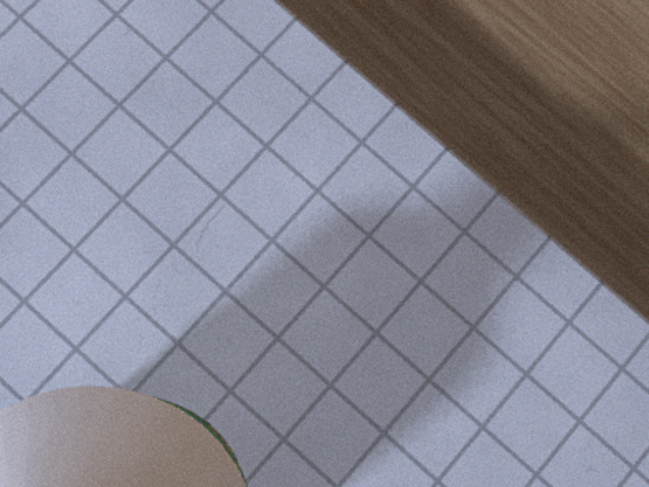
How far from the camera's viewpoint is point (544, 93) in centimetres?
44.3

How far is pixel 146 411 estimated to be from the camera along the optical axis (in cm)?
16.9

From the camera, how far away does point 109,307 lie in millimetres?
286

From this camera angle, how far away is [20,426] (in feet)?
0.54

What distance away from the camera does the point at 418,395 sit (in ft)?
0.95

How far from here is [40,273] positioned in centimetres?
28.6

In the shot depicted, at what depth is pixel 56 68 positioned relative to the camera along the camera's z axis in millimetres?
298
